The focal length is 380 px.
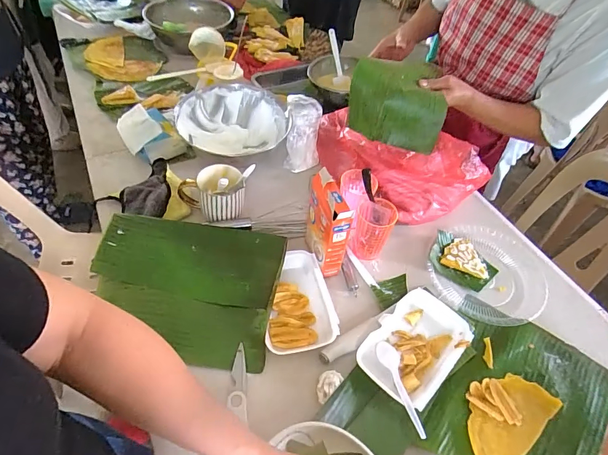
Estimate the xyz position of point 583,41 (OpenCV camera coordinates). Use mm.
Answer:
(482, -321, 659)

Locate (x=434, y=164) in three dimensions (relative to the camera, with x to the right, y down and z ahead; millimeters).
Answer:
(251, -122, 737)

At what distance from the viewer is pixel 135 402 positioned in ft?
1.104

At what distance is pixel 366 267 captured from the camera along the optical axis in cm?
70.7

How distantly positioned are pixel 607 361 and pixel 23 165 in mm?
1422

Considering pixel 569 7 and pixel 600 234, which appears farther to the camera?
pixel 600 234

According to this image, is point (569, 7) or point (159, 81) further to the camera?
point (159, 81)

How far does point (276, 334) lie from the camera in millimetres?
595

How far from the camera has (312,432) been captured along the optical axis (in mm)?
481

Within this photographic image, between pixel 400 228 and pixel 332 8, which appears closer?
pixel 400 228

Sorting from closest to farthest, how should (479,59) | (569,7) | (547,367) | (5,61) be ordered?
(547,367) < (569,7) < (479,59) < (5,61)

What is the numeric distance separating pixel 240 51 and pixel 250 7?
0.290m

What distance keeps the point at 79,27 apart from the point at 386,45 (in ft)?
3.099

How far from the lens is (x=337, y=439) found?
480 mm

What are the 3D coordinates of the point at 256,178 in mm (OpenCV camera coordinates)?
(-104, -106, 829)

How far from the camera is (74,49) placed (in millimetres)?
1075

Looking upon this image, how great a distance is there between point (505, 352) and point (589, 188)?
1045mm

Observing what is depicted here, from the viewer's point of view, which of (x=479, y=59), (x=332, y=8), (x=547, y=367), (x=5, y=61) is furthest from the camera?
(x=332, y=8)

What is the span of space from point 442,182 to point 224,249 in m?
0.430

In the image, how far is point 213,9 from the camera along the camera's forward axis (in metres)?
1.138

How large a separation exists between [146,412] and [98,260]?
38.7cm

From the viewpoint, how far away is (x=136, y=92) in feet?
3.192

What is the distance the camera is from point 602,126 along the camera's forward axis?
3.909ft
